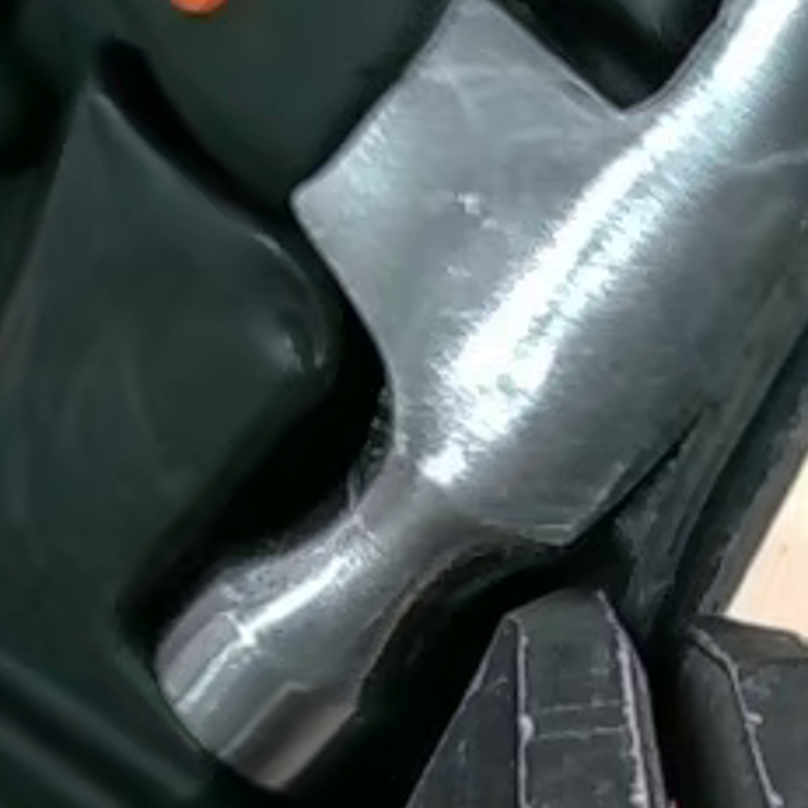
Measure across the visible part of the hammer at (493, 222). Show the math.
Real size: about 3.1 cm
Opposite edges: (363, 123), (713, 390)
Apparent size = sqrt((713 - 363)^2 + (390 - 123)^2) = 440 px
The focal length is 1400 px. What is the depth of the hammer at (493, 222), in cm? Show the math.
Depth = focal length * real size / apparent size = 1400 * 3.1 / 440 = 9.9 cm
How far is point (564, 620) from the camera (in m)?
0.097
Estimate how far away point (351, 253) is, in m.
0.101
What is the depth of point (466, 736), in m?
0.083
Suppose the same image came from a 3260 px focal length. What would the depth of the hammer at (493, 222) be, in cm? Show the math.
Depth = focal length * real size / apparent size = 3260 * 3.1 / 440 = 23.0 cm
